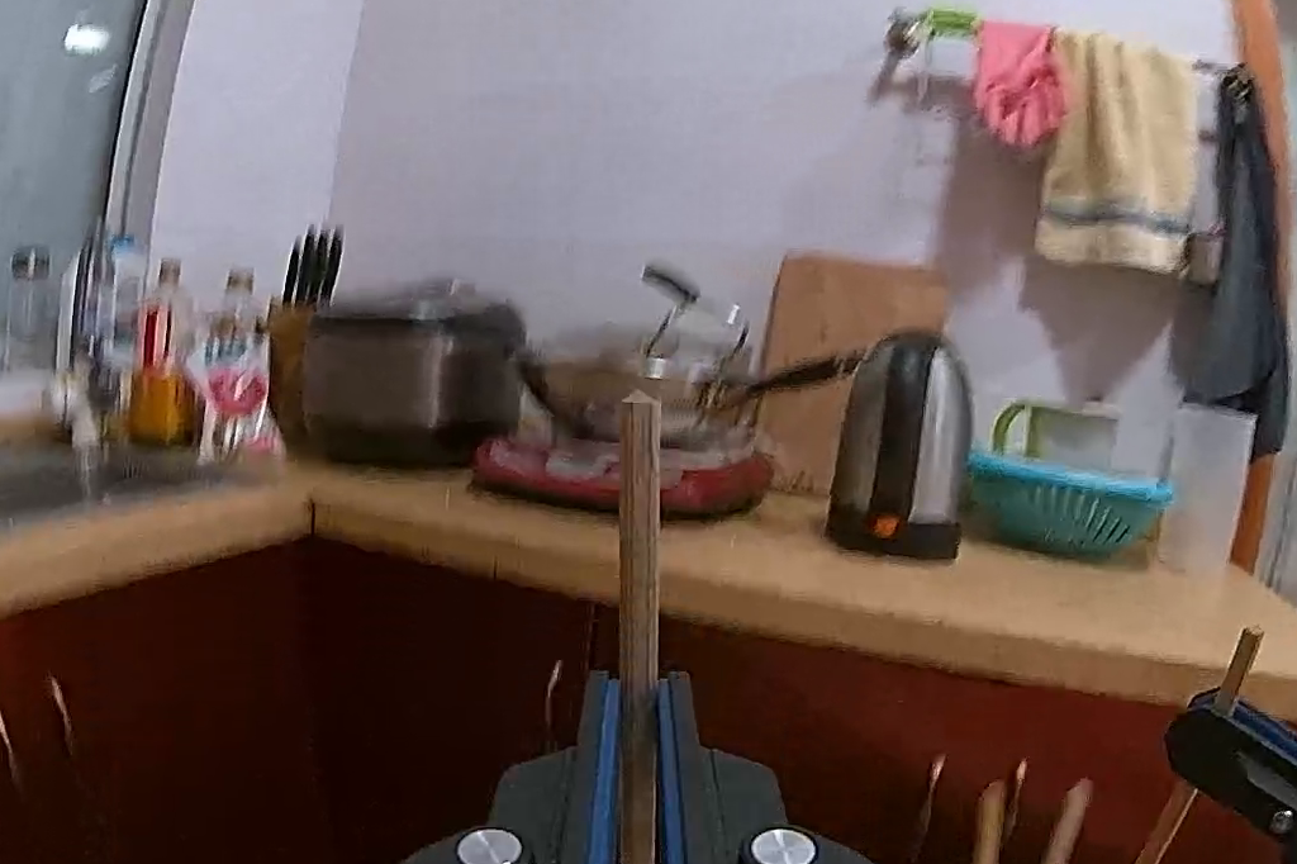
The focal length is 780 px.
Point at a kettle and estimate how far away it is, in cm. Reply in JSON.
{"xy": [896, 490], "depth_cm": 72.7}
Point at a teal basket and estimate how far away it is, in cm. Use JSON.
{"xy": [1044, 507], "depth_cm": 80.7}
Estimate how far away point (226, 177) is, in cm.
118.8
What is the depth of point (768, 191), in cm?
113.8
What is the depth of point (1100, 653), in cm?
52.9
